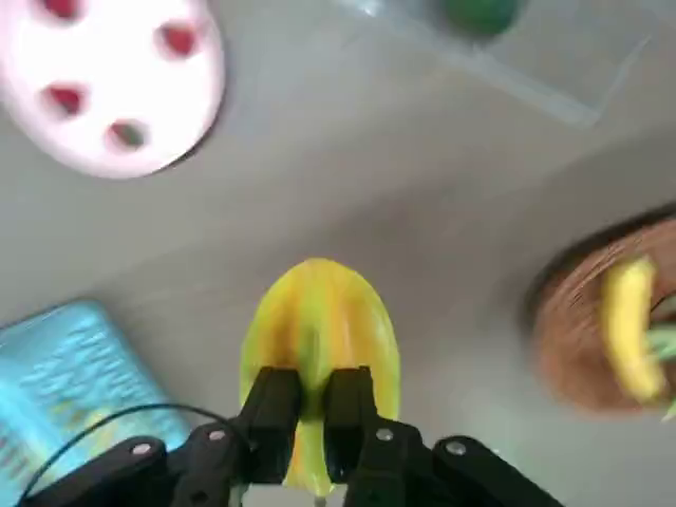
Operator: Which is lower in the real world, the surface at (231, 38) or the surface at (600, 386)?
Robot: The surface at (231, 38) is lower.
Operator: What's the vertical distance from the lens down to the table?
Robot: It's 440 millimetres up.
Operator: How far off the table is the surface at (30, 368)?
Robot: Its height is 130 millimetres.
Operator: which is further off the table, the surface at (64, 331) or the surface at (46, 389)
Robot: It's the surface at (46, 389).
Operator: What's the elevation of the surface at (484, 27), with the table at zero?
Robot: Its height is 71 millimetres.
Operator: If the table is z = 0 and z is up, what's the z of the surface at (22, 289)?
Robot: It's 0 millimetres up.
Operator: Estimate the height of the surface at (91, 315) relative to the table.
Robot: Its height is 15 millimetres.
